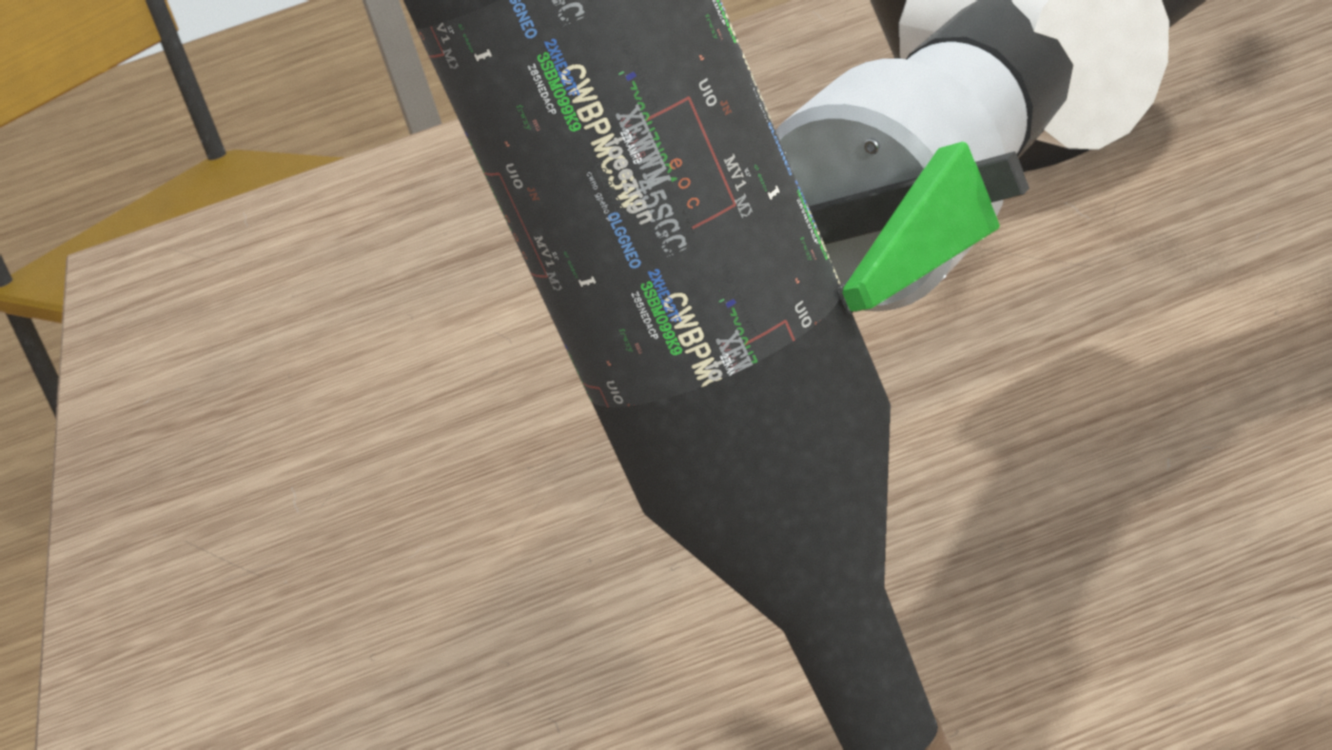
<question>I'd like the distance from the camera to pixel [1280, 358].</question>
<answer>~0.756 m</answer>
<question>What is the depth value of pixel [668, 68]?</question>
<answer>~0.494 m</answer>
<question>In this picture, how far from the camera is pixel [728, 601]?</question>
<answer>~0.715 m</answer>
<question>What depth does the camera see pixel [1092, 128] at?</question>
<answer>~0.716 m</answer>
